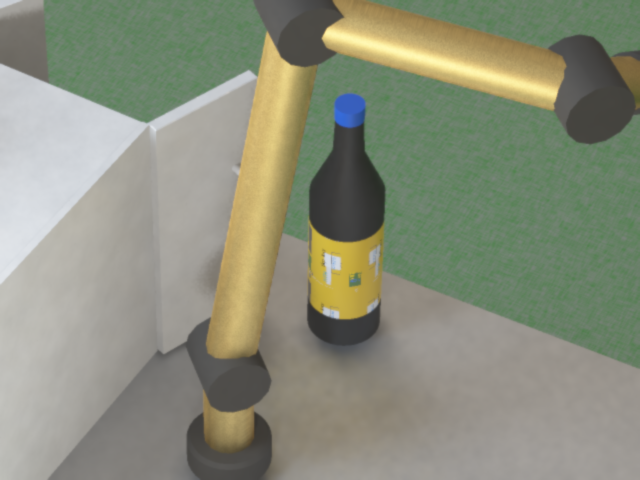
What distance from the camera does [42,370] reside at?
270.9 cm

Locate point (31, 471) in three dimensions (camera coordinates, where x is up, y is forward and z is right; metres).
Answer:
(-0.224, 2.772, -0.280)

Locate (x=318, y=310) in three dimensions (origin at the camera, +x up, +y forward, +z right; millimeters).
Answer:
(-72, 2925, -2)

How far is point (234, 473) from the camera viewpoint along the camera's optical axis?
2.79 metres

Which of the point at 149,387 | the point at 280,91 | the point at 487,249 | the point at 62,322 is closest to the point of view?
the point at 280,91

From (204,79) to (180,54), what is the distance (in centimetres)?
6.9

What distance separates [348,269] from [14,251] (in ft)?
1.35

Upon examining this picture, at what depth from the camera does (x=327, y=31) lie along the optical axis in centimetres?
243.5

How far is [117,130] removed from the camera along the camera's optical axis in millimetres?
2710

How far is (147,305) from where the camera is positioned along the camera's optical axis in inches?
113.06

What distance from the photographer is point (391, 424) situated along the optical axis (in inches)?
113.01

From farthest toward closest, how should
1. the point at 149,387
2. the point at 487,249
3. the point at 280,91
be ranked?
the point at 487,249 → the point at 149,387 → the point at 280,91

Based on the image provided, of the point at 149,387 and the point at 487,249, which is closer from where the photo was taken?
the point at 149,387

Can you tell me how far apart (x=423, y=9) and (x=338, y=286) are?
5.389 feet

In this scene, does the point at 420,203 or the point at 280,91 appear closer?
the point at 280,91

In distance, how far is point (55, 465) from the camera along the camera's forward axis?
281.8 centimetres

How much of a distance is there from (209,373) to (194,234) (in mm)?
195

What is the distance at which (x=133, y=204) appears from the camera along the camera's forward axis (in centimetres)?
275.2

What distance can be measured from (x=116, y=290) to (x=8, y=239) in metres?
0.21

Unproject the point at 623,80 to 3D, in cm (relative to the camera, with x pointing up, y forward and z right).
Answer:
(13.5, 242.4, 25.7)

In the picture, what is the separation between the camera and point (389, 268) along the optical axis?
13.338 ft

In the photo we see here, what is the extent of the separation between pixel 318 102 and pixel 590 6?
1.591ft
